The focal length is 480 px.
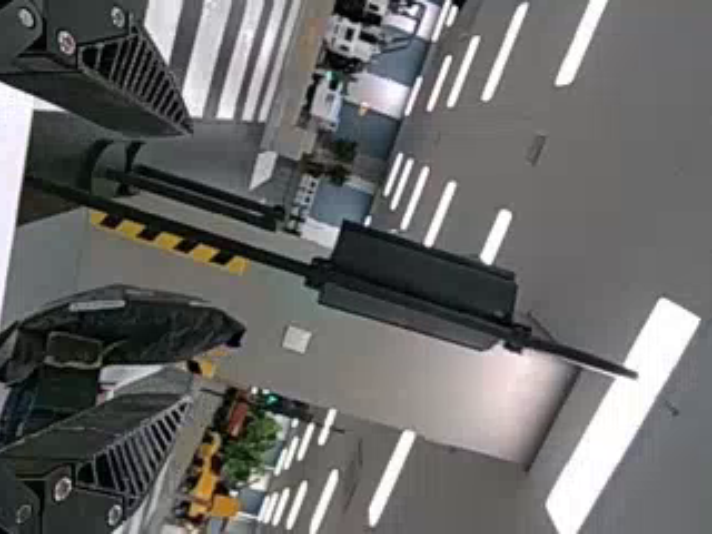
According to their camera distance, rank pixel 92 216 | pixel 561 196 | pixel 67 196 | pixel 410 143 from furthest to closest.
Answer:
pixel 410 143, pixel 561 196, pixel 92 216, pixel 67 196

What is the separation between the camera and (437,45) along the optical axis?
9.227 meters

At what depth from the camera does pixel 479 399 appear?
2.511 metres

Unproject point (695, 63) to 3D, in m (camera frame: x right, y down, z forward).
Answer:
(1.705, -1.024, 2.363)

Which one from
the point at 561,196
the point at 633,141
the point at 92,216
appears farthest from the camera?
the point at 561,196

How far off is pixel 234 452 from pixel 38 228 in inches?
273.58

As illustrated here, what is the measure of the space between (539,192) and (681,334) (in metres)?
1.931

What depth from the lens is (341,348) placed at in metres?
2.432

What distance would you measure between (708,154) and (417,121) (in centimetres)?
773.9

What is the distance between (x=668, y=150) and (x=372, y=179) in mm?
7526

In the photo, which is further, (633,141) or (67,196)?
(633,141)

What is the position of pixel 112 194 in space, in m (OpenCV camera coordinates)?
(-1.174, -0.349, 2.331)

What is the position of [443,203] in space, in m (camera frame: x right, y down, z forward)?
(1.129, -0.813, 6.156)

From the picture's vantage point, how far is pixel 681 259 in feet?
6.750

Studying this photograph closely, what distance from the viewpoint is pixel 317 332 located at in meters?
2.411

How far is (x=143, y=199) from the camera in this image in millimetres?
2431

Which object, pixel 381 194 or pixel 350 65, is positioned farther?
pixel 381 194

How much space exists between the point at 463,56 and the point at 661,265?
6565 mm

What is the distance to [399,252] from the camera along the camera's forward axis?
1.721 meters

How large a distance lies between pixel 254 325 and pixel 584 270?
6.162ft

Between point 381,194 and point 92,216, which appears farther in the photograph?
point 381,194

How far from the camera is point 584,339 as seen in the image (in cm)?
256.4

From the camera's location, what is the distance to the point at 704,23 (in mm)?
2397
